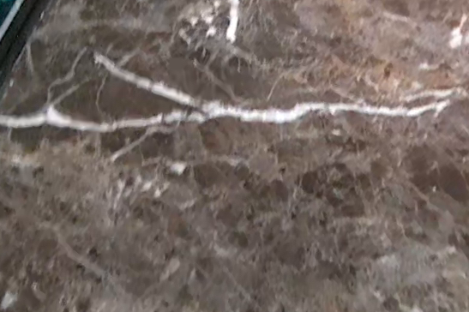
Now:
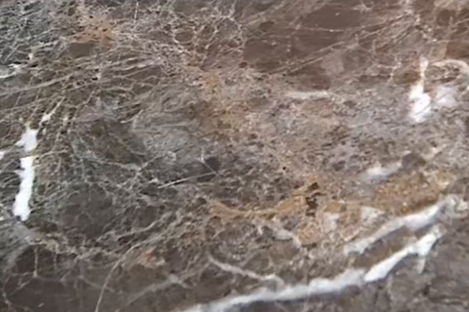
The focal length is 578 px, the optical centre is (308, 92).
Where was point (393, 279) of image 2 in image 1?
[421, 117]
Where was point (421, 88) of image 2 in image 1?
[459, 30]
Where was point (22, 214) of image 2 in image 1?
[231, 38]
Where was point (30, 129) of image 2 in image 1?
out of view
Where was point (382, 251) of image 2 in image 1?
[418, 103]
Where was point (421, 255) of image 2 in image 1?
[437, 110]
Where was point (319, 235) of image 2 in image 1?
[388, 88]
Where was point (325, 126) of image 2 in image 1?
[401, 37]
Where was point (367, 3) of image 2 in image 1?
out of view
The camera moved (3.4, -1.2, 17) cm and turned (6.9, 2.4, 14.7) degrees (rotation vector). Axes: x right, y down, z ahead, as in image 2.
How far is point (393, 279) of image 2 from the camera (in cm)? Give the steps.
Match in image 1: (421, 117)
Lens distortion: small, but non-square pixels can throw off triangulation
Estimated depth ≈ 16.8 cm
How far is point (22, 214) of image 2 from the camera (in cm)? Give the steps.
Match in image 1: (231, 38)
Lens distortion: small, but non-square pixels can throw off triangulation
Estimated depth ≈ 20.2 cm
